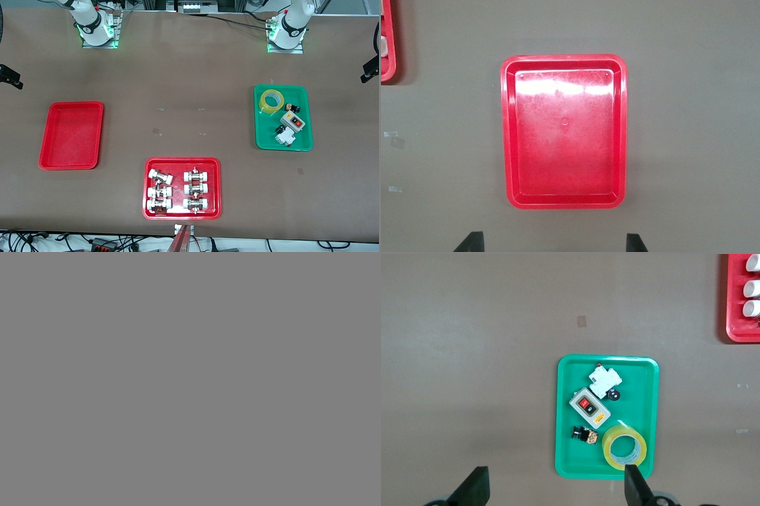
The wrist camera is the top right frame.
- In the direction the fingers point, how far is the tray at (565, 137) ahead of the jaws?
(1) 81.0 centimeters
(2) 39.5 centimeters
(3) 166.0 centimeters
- 2
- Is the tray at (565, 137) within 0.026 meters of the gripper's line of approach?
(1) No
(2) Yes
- 1
